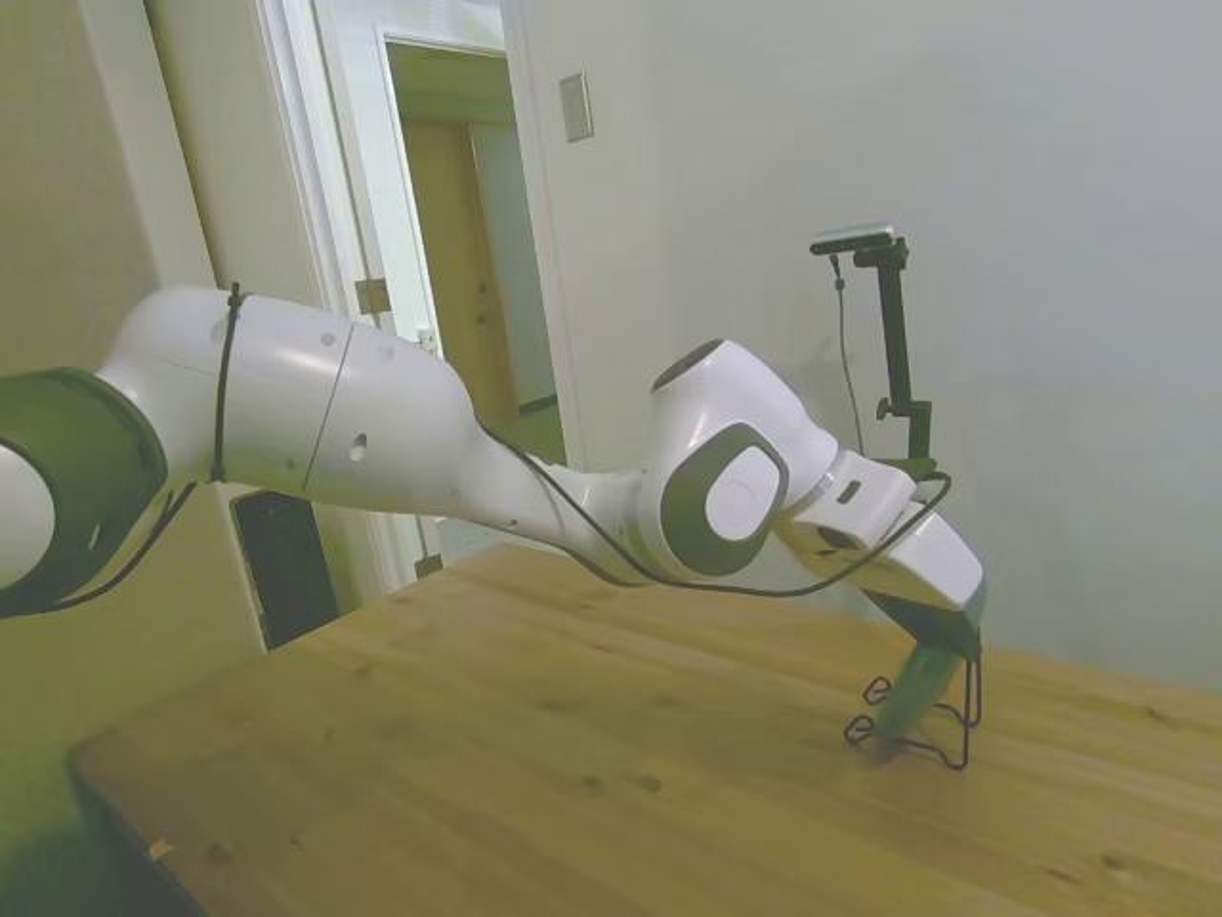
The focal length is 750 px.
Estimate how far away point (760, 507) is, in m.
0.510
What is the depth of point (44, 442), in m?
0.316
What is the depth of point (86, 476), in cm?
32.5
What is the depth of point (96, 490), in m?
0.328
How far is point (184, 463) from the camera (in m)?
0.386
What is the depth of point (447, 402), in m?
0.436
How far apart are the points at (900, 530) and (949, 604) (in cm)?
6.4
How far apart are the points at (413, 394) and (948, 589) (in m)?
0.380
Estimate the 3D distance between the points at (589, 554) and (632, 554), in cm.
5.8
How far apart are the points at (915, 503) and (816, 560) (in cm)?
14.8
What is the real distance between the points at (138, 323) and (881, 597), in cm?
57.1
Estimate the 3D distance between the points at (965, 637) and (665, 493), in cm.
29.7
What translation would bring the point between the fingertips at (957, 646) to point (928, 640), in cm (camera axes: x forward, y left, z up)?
1.5, 1.8, 0.1
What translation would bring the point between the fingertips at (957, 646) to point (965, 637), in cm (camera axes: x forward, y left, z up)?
-3.6, 1.1, 1.7
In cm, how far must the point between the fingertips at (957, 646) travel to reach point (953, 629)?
5.5
